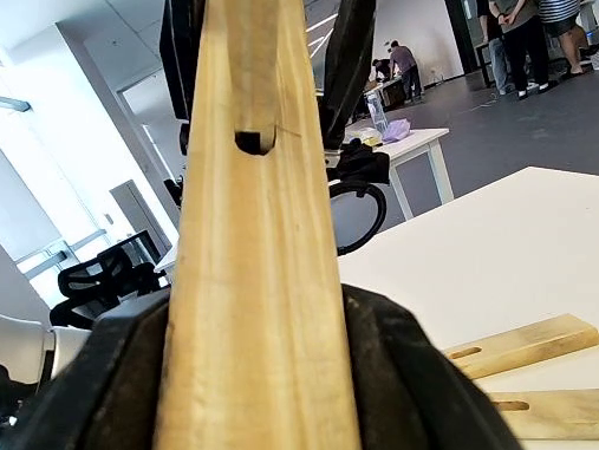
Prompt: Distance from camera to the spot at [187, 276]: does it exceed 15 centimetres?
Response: no

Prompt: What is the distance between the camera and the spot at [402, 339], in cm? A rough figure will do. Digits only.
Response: 7

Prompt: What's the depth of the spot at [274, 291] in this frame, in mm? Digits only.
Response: 77

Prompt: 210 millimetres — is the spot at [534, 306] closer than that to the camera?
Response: no

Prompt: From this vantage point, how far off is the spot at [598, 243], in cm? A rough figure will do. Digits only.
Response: 50

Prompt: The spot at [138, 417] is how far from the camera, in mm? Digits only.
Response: 61

